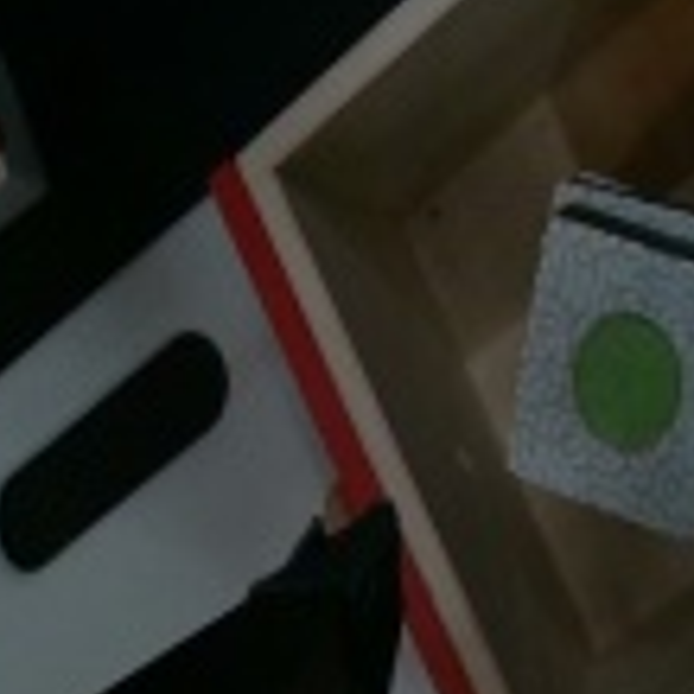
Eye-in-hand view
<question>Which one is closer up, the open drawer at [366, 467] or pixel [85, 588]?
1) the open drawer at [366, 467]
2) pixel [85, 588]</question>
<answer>1)</answer>
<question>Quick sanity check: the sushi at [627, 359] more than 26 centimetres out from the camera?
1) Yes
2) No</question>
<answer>2)</answer>
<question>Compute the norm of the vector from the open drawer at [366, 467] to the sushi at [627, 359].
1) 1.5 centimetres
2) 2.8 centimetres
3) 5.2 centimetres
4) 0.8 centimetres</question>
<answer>3)</answer>
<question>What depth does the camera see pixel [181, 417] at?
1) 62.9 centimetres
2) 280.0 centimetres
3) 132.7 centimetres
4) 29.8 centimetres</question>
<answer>4)</answer>
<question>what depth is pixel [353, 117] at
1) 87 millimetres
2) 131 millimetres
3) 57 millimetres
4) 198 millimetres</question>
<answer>4)</answer>
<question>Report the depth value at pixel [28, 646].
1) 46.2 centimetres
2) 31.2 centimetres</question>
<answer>2)</answer>
